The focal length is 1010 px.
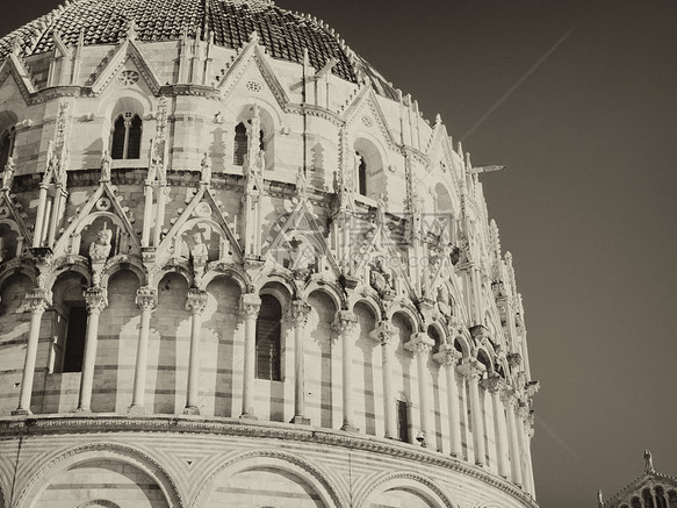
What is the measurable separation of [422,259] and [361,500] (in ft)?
23.5

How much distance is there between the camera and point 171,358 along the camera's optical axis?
22.8 metres

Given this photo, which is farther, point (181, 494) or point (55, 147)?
point (55, 147)

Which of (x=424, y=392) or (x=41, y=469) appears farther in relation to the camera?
(x=424, y=392)

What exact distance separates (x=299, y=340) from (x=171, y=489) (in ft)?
15.2

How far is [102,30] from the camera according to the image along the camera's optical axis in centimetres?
2874

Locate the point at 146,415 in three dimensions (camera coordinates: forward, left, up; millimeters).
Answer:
(21563, 4049, -3412)

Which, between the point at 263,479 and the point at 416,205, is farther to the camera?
the point at 416,205

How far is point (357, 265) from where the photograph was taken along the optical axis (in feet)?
82.8

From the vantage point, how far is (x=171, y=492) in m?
21.0

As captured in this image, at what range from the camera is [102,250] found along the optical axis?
922 inches

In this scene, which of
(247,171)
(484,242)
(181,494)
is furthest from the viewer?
(484,242)

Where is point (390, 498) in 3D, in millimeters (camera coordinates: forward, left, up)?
(23176, -1195, -5567)

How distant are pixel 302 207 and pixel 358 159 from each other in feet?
12.0

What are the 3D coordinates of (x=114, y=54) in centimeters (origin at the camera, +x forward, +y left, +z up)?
(2698, 595, 531)

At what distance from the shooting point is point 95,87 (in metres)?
26.5

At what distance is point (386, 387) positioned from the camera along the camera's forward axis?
24.5 meters

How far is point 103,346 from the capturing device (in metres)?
22.8

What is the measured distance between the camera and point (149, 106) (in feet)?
86.9

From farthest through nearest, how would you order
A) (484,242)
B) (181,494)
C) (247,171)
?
1. (484,242)
2. (247,171)
3. (181,494)

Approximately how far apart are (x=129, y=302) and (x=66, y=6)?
41.6 feet

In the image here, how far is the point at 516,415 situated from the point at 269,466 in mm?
10364

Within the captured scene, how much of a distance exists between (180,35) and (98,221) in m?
6.65
